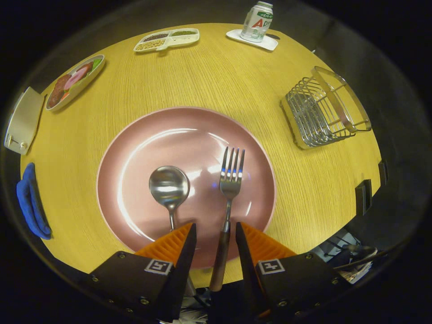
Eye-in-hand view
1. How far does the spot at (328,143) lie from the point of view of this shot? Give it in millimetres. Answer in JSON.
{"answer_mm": 163}
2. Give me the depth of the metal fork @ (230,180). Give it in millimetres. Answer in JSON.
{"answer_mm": 154}
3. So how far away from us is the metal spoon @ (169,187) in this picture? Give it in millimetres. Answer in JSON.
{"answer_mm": 148}
